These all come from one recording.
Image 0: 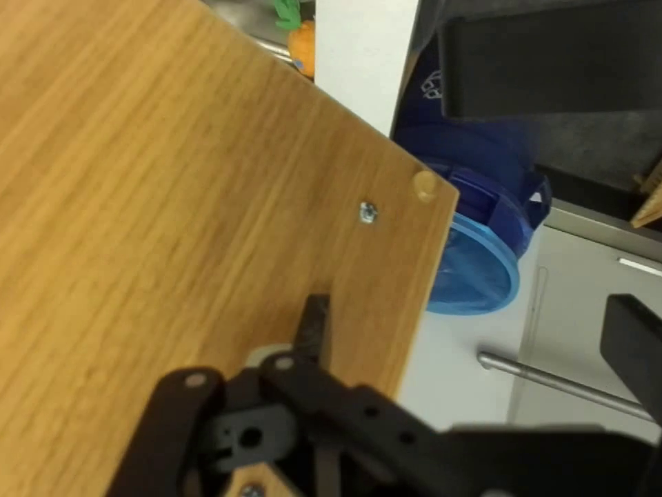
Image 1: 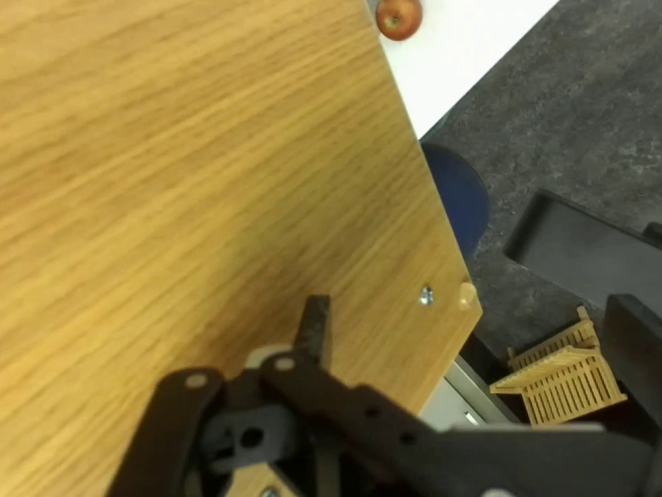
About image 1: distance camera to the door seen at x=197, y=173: 14.2 cm
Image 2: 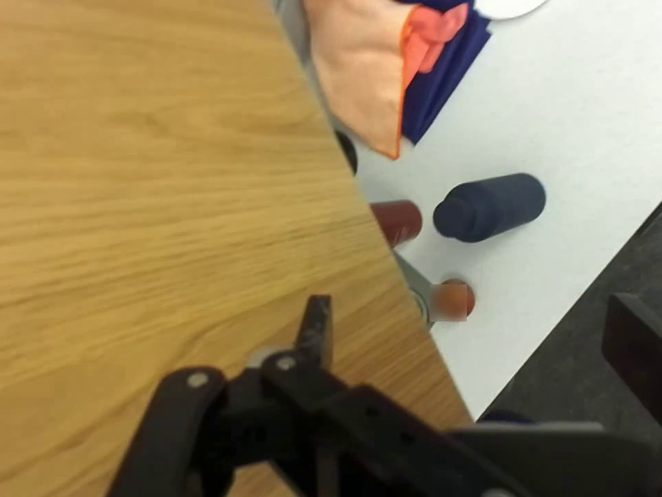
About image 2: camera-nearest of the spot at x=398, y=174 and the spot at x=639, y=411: The spot at x=398, y=174
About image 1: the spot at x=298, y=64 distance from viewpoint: 16.7 cm
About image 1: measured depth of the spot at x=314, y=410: 9.5 cm
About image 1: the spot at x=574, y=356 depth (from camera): 181.8 cm
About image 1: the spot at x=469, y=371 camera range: 220.8 cm
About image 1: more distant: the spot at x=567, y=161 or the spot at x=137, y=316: The spot at x=567, y=161
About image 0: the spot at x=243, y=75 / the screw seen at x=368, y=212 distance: 6.3 cm
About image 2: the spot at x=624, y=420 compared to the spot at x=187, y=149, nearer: The spot at x=187, y=149
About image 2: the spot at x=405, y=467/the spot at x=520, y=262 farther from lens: The spot at x=520, y=262
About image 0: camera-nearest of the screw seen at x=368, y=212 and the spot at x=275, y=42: The screw seen at x=368, y=212
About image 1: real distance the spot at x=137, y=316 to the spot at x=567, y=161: 174.3 cm
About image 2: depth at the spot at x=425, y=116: 80.5 cm
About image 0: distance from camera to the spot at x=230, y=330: 14.9 cm
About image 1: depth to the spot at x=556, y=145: 162.7 cm
